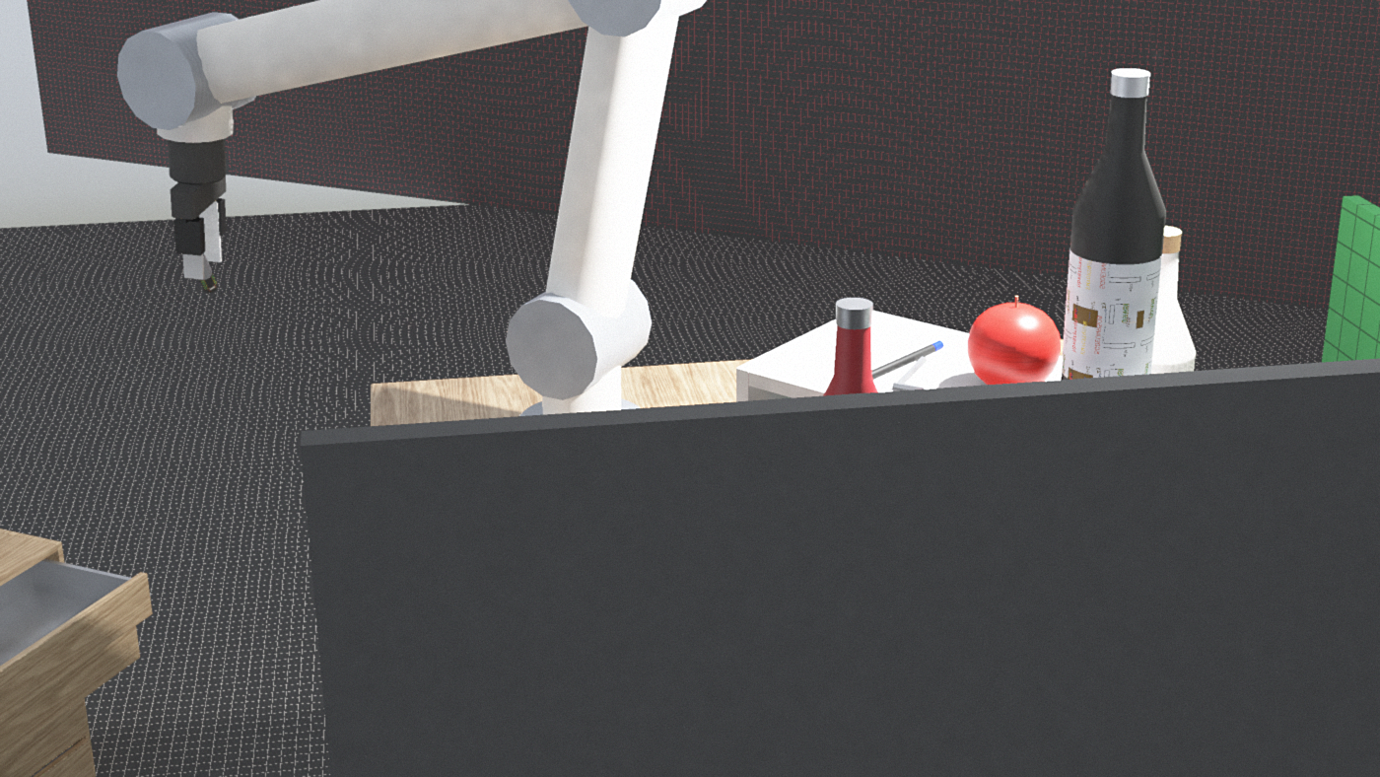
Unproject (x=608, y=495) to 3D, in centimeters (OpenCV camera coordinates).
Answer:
(-4.4, 5.8, 101.7)

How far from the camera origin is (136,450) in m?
4.301

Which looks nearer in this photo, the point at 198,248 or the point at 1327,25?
the point at 198,248

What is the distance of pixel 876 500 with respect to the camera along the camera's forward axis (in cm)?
104.4

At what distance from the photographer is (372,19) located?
189.1 cm

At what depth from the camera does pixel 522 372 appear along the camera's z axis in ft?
6.348

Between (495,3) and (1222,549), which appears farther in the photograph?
(495,3)

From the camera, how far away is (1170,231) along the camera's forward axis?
1.707 m

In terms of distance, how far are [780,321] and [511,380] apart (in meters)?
2.919

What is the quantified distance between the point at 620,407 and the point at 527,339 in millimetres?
135

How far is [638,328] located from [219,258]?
550 mm

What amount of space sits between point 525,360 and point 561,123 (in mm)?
4044

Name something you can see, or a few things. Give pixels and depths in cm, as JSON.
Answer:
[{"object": "bottle", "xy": [1116, 248], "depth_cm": 154.0}]

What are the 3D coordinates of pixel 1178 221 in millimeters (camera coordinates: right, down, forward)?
(1357, -464, 5216)

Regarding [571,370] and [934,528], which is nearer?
[934,528]

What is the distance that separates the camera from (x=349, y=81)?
6144 mm

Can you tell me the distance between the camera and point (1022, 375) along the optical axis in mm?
1650

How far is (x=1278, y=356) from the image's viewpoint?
4.808 meters
